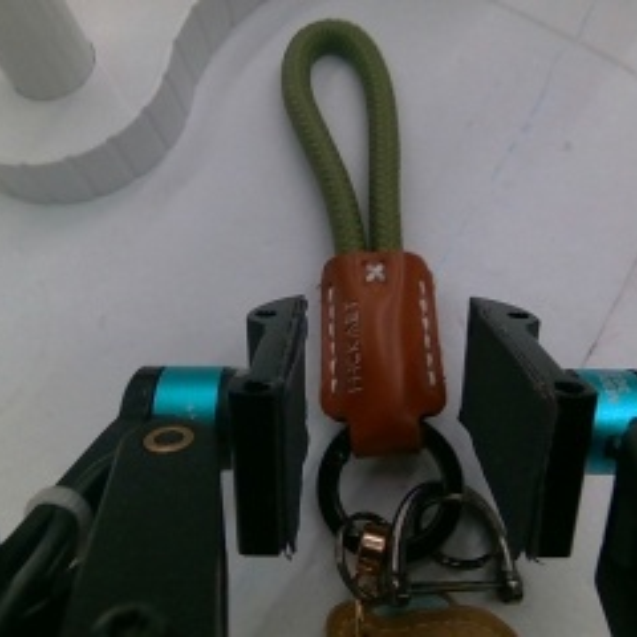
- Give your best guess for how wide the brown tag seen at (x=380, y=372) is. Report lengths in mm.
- ~22 mm.
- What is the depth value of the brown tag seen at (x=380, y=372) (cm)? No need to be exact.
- ~11 cm.
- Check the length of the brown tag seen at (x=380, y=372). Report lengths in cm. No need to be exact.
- ~4 cm.
